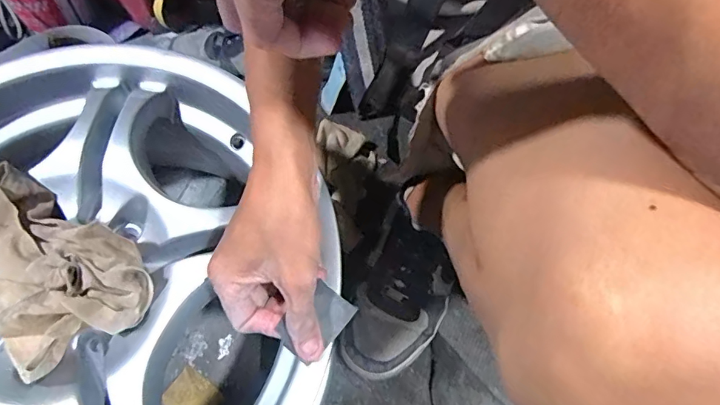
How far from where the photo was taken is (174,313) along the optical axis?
1.147ft

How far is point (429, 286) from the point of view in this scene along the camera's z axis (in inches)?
20.88

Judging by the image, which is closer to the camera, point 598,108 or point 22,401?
point 598,108

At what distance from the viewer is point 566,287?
16.6cm

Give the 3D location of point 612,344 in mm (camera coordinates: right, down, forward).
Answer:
(74, 43, 153)

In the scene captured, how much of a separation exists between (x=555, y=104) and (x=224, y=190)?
449 mm

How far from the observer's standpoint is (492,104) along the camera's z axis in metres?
0.30

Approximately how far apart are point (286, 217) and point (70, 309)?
197 millimetres

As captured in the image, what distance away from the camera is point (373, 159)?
0.66 meters

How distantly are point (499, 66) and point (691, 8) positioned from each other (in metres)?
0.19

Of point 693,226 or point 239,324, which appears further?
point 239,324

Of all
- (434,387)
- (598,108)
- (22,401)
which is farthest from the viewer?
(434,387)

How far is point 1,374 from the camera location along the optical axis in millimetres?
331

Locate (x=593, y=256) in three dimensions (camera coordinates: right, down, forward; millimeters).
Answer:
(73, 18, 164)

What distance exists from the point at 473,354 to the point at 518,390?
1.253ft

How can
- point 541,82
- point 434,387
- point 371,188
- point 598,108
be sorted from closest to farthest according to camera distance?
point 598,108 < point 541,82 < point 434,387 < point 371,188

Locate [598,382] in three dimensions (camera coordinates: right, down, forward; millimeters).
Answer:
(72, 56, 157)

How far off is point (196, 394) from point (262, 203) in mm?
323

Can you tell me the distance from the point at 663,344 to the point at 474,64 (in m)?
0.23

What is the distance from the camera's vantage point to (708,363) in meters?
0.15

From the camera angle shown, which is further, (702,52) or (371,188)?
(371,188)

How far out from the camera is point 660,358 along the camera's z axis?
148 mm

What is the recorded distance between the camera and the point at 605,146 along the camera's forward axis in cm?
19.8
